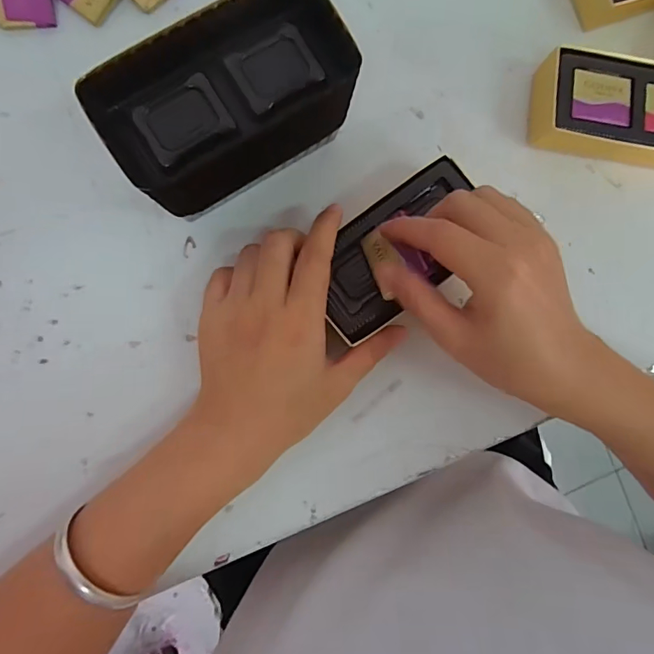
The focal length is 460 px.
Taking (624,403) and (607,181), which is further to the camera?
(607,181)

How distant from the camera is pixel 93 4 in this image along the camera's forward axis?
0.875 ft

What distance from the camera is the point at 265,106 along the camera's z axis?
0.213 meters

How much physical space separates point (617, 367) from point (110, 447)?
0.285 m

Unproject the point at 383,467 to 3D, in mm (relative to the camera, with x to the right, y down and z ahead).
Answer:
(36, 85, 292)

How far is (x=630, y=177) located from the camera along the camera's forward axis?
0.298 m

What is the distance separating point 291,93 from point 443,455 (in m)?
0.228

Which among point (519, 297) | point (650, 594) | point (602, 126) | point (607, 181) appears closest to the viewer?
point (519, 297)

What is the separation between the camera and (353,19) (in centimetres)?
27.9

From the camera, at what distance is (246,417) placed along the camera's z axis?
0.236m

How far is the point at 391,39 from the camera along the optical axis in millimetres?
284

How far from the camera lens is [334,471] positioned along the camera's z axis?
0.291m

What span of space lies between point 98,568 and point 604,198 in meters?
0.363

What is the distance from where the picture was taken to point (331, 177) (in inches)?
11.37

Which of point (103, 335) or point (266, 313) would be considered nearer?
point (266, 313)

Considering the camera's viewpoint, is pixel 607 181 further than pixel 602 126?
Yes

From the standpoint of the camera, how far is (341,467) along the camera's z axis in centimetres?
29.1

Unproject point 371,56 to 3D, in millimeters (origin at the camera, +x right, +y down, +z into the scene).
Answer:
(29, -175, 283)

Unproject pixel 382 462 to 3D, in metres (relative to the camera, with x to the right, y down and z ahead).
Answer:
(0.035, 0.082, 0.292)

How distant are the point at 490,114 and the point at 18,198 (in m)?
0.298

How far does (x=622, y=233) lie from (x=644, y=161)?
4.9 centimetres

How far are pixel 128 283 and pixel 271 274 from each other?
0.096m

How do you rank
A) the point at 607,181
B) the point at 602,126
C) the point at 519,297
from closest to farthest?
the point at 519,297 → the point at 602,126 → the point at 607,181
